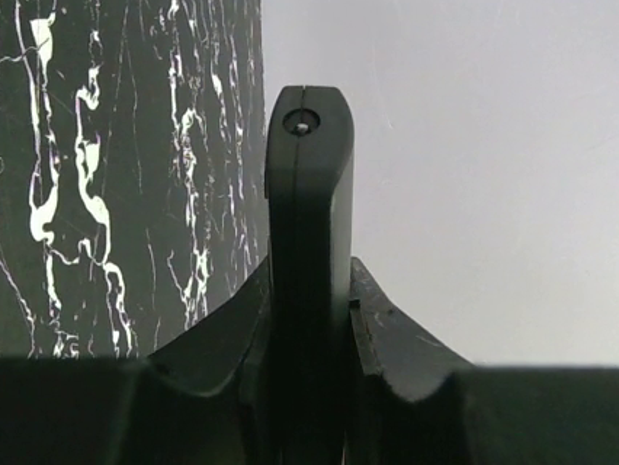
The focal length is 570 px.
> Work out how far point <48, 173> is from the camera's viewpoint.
Looks like 242 millimetres.
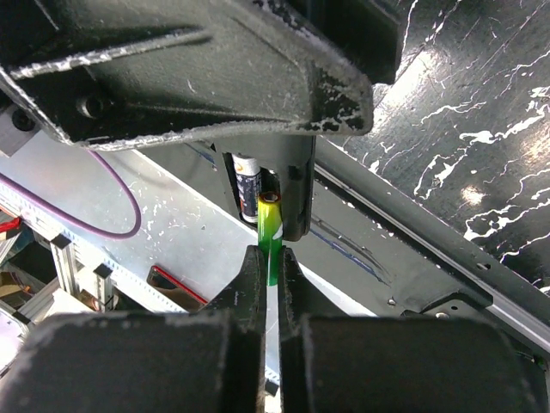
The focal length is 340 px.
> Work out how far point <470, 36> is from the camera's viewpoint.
Looks like 210 millimetres.
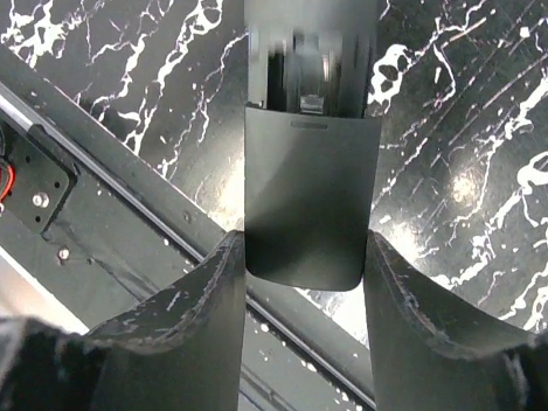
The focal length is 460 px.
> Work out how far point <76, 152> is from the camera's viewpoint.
Looks like 439 millimetres.
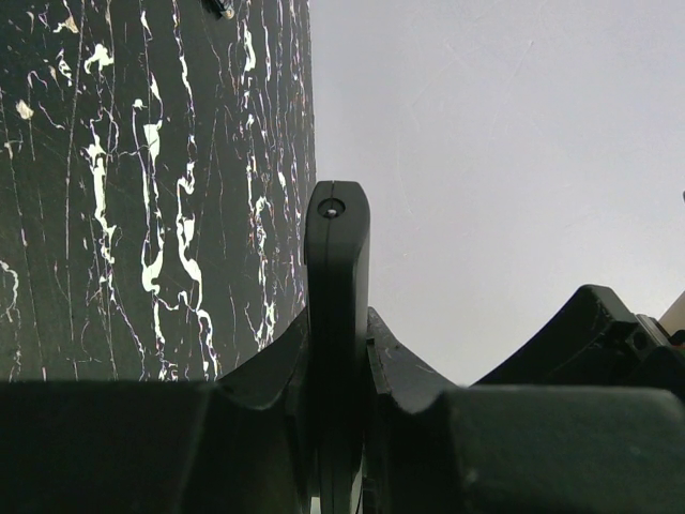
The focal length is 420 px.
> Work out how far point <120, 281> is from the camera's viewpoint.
Looks like 206 millimetres.
